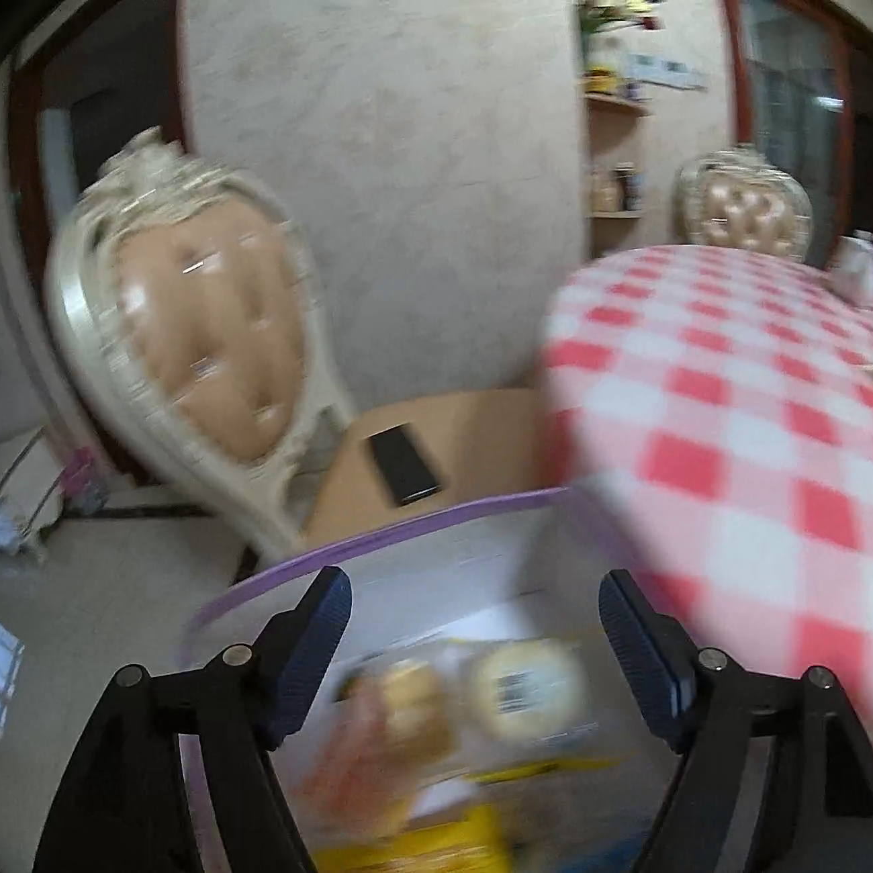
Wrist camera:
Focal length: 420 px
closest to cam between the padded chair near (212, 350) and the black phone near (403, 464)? padded chair
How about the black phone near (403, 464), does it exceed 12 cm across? No
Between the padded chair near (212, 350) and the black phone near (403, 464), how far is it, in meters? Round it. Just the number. 0.32
